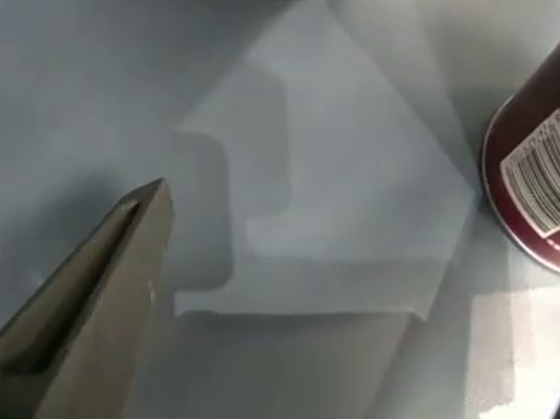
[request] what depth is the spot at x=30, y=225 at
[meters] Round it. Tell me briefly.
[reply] Maybe 0.15 meters.
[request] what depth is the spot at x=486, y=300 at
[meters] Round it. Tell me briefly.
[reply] Maybe 0.15 meters.
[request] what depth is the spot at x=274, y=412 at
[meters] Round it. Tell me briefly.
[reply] Maybe 0.14 meters.
